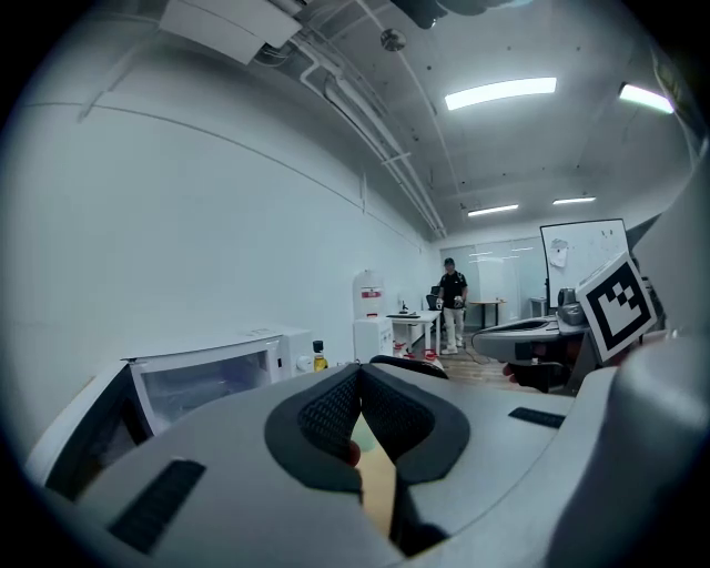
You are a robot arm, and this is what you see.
Range to the spot at <272, 281>?
Answer:
3.3 ft
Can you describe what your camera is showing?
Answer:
My gripper's dark jaws are in front of me in a white-walled room, with a white microwave on the left, a black-and-white marker on the right, and a person standing near a table and a whiteboard in the background.
Is the gap between the camera and the spot at <478, 298> smaller than 10 ft?
Answer:
No
Let me know the depth of the microwave seen at <212, 378>.
Answer:
1.3 ft
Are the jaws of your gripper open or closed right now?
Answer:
The gripper looks closed, with its two dark jaws meeting at the tips.
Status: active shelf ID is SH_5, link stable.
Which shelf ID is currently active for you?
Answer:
SH_5
How far into the scene is the spot at <311, 394>, counting from the camera?
Answer:
0.2 ft
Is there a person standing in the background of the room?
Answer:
Yes, there is.
